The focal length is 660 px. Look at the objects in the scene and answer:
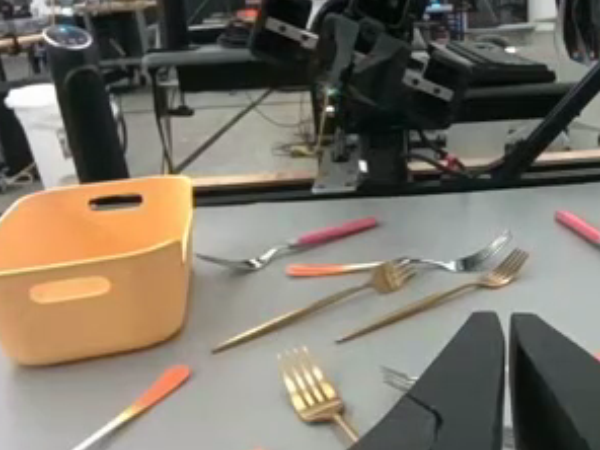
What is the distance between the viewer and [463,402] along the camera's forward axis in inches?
2.74

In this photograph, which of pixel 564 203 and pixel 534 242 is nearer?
pixel 534 242

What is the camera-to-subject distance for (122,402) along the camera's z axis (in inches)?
17.62

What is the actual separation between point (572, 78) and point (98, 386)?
919 millimetres

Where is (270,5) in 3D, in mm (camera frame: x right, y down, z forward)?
(-22, -183, 563)

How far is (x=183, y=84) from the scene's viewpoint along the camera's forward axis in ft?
3.829

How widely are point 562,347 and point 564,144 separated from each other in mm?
792

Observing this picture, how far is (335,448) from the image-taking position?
1.203 feet

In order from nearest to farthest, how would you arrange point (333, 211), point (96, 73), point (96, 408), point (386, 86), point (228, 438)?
point (228, 438), point (96, 408), point (386, 86), point (333, 211), point (96, 73)

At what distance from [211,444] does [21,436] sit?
119 millimetres

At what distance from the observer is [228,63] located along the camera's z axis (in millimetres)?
1129

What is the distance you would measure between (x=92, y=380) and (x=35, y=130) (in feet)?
12.504

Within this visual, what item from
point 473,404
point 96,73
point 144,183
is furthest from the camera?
point 96,73

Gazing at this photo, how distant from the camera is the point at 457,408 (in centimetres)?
6.9

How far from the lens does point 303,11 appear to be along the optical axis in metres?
0.565

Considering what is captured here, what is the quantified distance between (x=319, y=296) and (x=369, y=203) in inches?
8.70

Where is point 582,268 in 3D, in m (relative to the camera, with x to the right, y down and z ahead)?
(0.240, 0.038, 0.526)

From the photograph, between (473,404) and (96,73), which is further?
(96,73)

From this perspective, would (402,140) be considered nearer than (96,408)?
No

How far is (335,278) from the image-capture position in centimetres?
57.7

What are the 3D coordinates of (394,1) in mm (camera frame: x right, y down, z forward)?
(81, -191, 556)

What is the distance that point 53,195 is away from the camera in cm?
64.1

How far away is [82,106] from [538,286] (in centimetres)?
176.3
